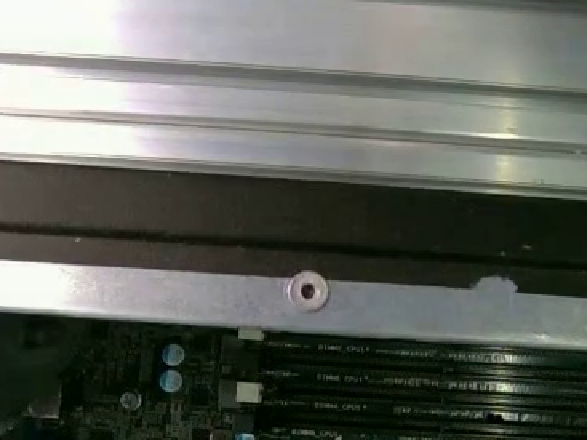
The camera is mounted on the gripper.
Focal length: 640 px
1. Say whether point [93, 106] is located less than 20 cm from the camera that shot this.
no
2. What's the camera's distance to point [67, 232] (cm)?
7.6 cm
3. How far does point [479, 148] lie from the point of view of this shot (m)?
0.265 m
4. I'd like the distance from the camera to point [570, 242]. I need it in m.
0.079 m
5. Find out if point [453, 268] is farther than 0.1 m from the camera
no
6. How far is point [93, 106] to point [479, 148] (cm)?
15.7 cm
